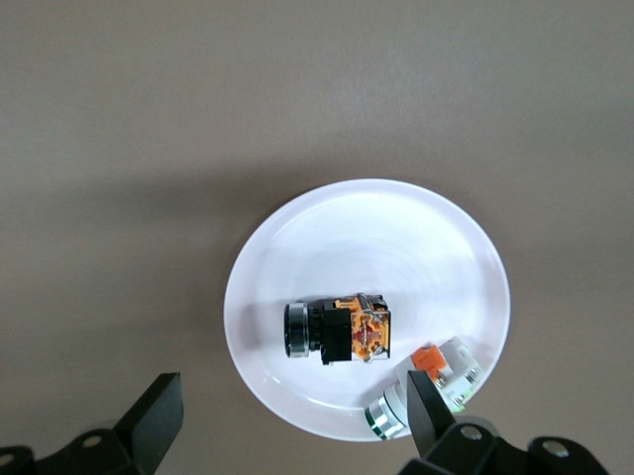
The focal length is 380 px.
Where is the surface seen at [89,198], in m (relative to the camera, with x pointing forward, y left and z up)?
(0.248, 0.150, 0.027)

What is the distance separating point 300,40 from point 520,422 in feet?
1.025

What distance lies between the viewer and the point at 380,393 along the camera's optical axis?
0.275 meters

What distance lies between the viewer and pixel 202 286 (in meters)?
0.264

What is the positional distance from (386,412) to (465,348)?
6.8 centimetres

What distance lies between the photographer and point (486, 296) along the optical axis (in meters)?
0.256

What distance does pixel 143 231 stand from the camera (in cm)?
25.4

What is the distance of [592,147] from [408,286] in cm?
14.6

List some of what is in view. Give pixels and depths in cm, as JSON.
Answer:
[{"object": "pink plate", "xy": [368, 248], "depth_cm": 25.5}]

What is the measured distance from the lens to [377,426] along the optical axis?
25.7cm

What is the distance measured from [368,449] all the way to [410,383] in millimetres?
192

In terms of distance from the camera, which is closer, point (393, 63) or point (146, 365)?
point (393, 63)

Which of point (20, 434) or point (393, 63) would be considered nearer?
point (393, 63)

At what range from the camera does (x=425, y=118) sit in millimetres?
237

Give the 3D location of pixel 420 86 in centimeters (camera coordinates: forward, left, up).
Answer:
(23.2, -6.2, 9.3)

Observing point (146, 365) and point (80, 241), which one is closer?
point (80, 241)

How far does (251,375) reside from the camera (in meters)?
0.263

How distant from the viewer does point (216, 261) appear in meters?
0.259
